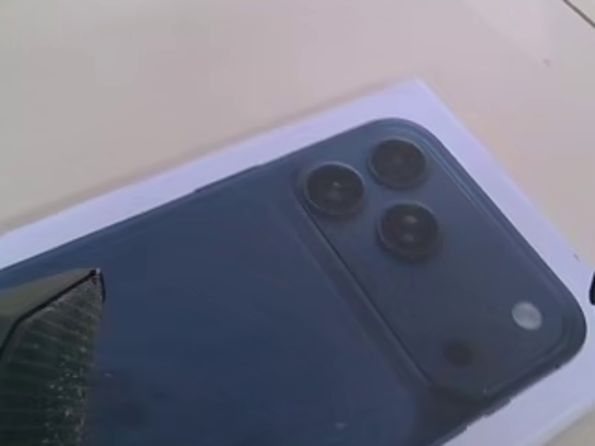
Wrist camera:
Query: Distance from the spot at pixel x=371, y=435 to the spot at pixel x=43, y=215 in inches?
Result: around 3.7 inches
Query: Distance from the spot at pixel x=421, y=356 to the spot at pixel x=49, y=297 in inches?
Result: around 3.6 inches
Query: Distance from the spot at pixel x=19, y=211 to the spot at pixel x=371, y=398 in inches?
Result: around 3.7 inches
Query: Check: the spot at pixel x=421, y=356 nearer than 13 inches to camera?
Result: yes
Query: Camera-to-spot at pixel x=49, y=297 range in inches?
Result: around 3.3 inches
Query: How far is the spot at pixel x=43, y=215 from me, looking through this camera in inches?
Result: around 6.9 inches
